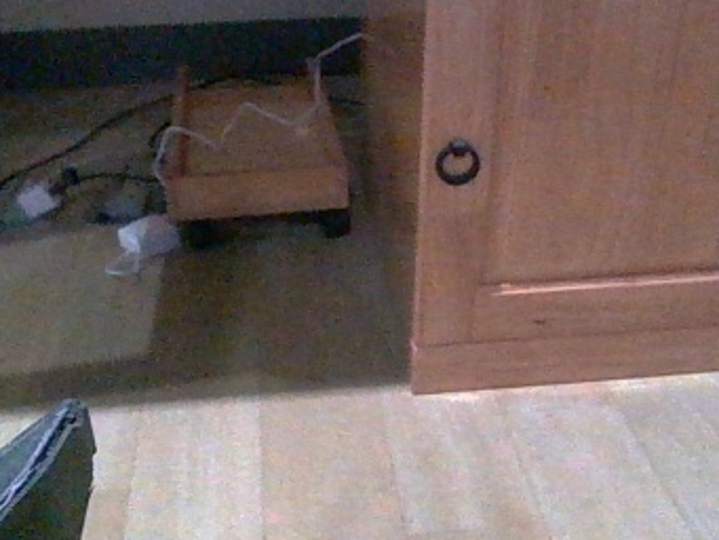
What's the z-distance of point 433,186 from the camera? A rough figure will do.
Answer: about 31 inches
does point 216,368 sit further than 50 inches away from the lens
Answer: nope
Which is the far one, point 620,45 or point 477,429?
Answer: point 477,429
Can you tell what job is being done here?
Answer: No clear task is visible; the view just shows a closed wooden cabinet and a low wooden stand with cords around it.
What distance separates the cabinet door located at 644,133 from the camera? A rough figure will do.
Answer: about 31 inches
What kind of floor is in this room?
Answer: It is a light, wood-look floor with plank-like strips.
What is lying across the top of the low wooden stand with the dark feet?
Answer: a thin, pale cord
